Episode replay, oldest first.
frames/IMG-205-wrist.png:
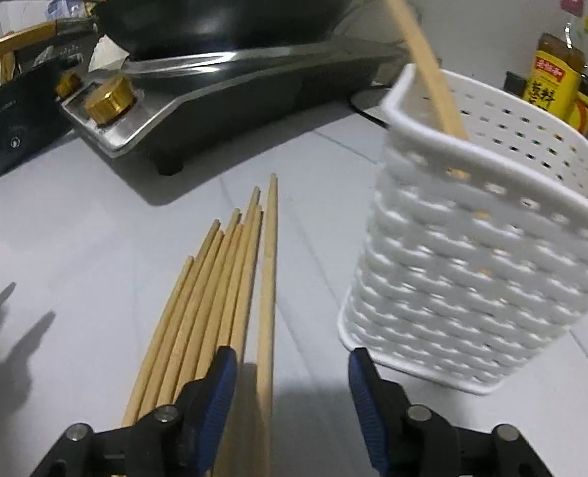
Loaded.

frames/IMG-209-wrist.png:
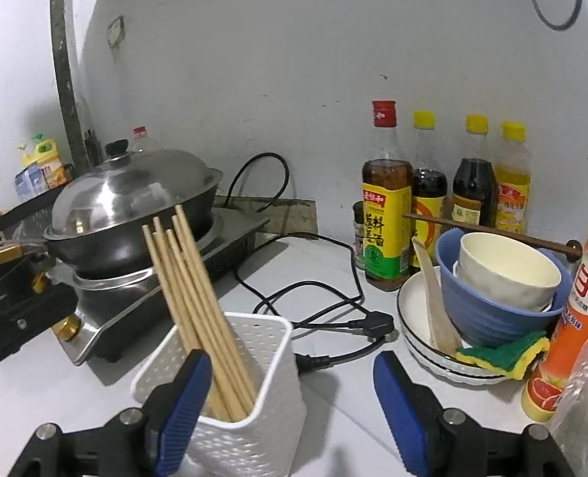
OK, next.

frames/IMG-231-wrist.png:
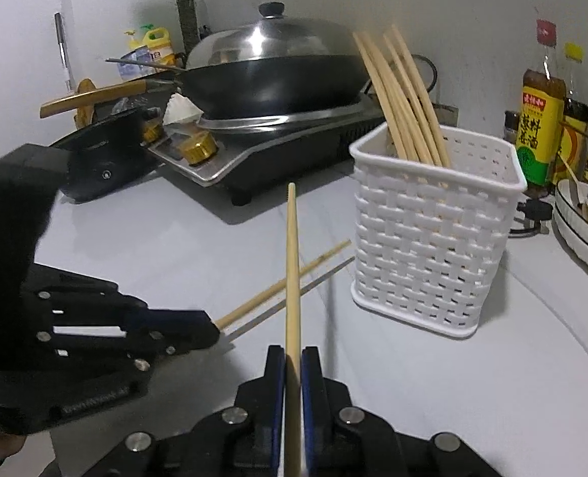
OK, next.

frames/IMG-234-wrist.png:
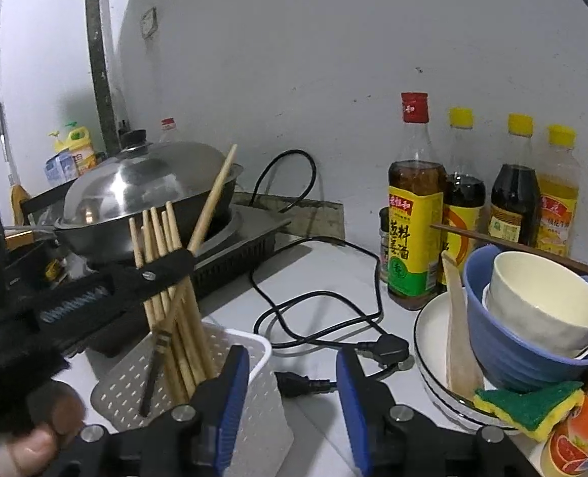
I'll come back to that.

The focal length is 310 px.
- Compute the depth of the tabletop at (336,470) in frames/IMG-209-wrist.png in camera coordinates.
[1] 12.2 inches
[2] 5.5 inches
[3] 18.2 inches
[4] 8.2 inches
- [4]
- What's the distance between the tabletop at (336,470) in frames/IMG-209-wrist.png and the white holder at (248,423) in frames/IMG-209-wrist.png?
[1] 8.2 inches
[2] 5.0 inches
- [2]
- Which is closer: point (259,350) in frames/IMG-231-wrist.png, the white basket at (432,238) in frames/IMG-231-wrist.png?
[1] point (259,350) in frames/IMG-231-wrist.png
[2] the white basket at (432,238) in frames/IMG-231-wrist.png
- [2]
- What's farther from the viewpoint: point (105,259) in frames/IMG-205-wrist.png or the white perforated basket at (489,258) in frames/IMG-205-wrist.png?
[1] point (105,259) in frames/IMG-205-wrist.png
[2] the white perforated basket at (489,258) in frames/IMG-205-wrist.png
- [1]
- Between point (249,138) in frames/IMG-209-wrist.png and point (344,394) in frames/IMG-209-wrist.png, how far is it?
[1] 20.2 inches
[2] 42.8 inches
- [1]
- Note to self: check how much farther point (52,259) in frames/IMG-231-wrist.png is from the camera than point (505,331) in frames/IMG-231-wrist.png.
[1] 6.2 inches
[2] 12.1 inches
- [1]
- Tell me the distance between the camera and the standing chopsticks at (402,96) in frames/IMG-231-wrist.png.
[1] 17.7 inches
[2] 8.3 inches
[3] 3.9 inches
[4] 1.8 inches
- [2]
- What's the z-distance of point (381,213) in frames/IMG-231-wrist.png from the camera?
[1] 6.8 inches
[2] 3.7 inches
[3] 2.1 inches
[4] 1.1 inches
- [1]
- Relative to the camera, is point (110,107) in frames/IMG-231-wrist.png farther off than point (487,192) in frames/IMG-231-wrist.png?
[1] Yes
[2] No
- [1]
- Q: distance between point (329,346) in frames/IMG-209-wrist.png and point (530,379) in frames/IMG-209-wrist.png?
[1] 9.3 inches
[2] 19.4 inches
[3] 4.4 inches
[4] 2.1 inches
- [1]
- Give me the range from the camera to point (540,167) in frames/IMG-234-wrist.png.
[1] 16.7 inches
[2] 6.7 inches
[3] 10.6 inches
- [3]
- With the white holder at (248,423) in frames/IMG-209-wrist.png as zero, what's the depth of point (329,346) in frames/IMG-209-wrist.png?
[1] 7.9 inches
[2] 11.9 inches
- [1]
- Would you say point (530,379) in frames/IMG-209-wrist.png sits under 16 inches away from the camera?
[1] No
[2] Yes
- [2]
